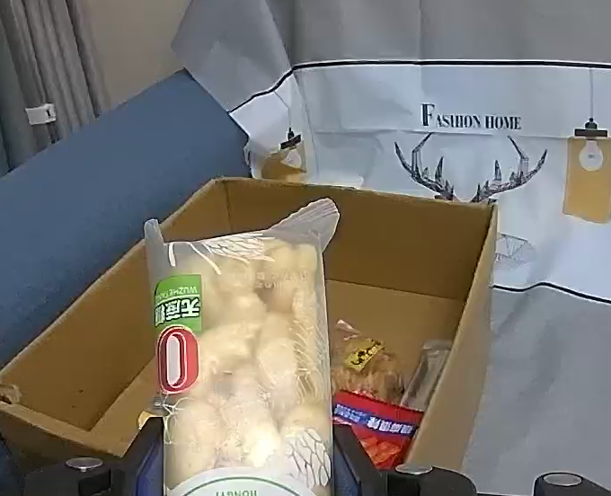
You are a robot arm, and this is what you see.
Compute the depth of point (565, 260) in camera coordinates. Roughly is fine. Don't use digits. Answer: twenty-seven inches
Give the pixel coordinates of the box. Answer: (473, 308)
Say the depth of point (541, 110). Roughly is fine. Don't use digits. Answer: thirty inches
